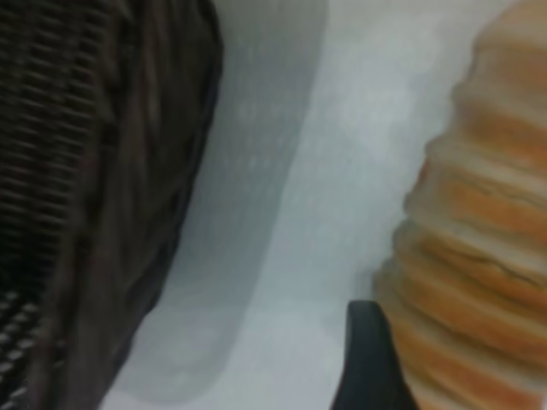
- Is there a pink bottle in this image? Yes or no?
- no
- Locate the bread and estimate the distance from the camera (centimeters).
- (479,256), 15 centimeters
